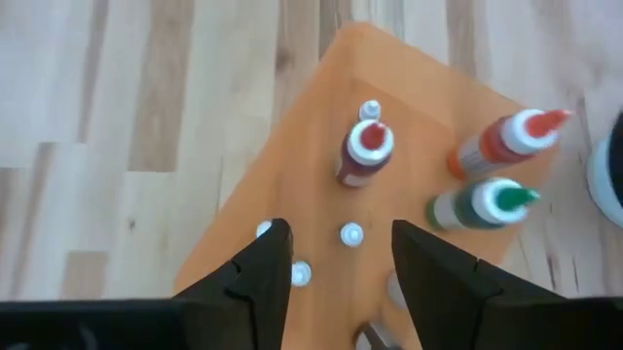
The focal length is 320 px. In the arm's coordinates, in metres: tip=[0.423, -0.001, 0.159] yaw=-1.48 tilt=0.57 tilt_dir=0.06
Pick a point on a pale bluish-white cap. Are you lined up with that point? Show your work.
Pale bluish-white cap: pixel (351, 232)
Spot straight below the gripper: (320, 240)
Error right in the picture ≈ 0.022 m
Error up in the picture ≈ 0.005 m
Picture right, in the arm's axes = (cos(yaw), sin(yaw)) = (cos(-1.48), sin(-1.48)) = (0.091, -0.996)
Picture up, in the arm's axes = (-sin(yaw), cos(yaw)) = (0.996, 0.091)
Move = error right × picture right + error up × picture up = 0.022 × (0.091, -0.996) + 0.005 × (0.996, 0.091) = (0.007, -0.021) m
Goal = tip + move = (0.423, -0.001) + (0.007, -0.021) = (0.430, -0.022) m
Length of the move = √(0.007² + (-0.021)²) = 0.022 m
Lined up (within 0.02 m)? 0.022 ≥ 0.02, so no
